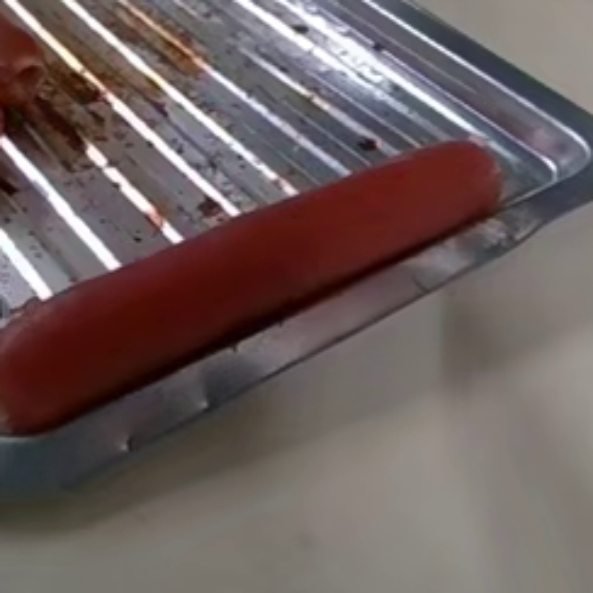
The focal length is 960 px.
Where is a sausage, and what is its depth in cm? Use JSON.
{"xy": [76, 351], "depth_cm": 12.5}
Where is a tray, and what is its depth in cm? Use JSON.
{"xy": [239, 71], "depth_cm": 21.7}
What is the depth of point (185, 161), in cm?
18.8
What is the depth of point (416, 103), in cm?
21.0
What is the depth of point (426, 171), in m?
0.161
